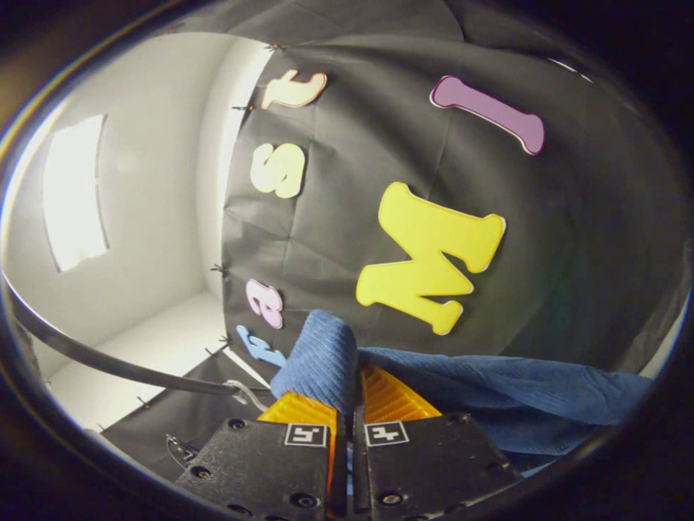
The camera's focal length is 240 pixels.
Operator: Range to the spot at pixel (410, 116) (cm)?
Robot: 44.5
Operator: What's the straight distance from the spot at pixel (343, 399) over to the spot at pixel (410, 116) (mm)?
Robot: 605
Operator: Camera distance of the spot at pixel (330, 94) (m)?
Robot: 0.518
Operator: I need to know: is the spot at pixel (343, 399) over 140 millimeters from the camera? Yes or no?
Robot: no
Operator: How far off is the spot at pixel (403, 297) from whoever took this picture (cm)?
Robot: 56.1
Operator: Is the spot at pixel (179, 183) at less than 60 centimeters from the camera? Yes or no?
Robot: no
